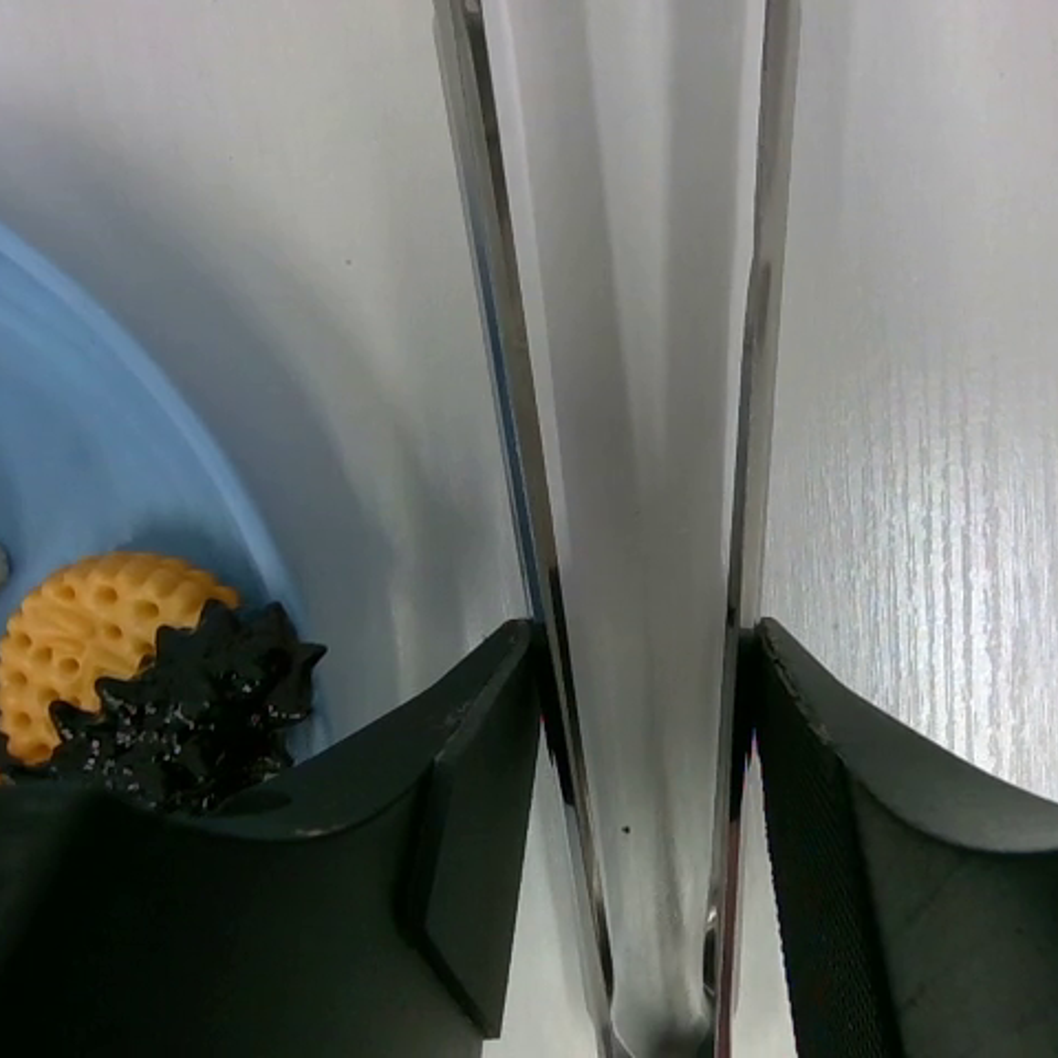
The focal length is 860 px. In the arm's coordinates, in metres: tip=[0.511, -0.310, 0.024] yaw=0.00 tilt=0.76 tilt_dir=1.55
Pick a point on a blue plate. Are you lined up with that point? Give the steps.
Blue plate: at (54, 419)
Going straight down, the gripper lands at: (640, 638)
Offset right in the picture ≈ -0.097 m
Offset up in the picture ≈ 0.039 m
Picture right, in the arm's axes = (cos(yaw), sin(yaw)) = (cos(0.00), sin(0.00)) = (1.000, 0.000)
Picture up, in the arm's axes = (-sin(yaw), cos(yaw)) = (0.000, 1.000)
Move = offset right × picture right + offset up × picture up = -0.097 × (1.000, 0.000) + 0.039 × (0.000, 1.000) = (-0.097, 0.039) m
Goal = tip + move = (0.511, -0.310) + (-0.097, 0.039) = (0.414, -0.271) m
Distance to move = √((-0.097)² + 0.039²) = 0.105 m
Lined up (within 0.02 m)? 0.105 ≥ 0.02, so no
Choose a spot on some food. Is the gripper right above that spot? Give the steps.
Food: at (87, 627)
Going straight down, the gripper lands at: (640, 638)
Offset right in the picture ≈ -0.087 m
Offset up in the picture ≈ 0.006 m
Picture right, in the arm's axes = (cos(yaw), sin(yaw)) = (cos(0.00), sin(0.00)) = (1.000, 0.000)
Picture up, in the arm's axes = (-sin(yaw), cos(yaw)) = (0.000, 1.000)
Move = offset right × picture right + offset up × picture up = -0.087 × (1.000, 0.000) + 0.006 × (0.000, 1.000) = (-0.087, 0.006) m
Goal = tip + move = (0.511, -0.310) + (-0.087, 0.006) = (0.424, -0.304) m
Distance to move = √((-0.087)² + 0.006²) = 0.087 m
Lined up (within 0.02 m)? 0.087 ≥ 0.02, so no
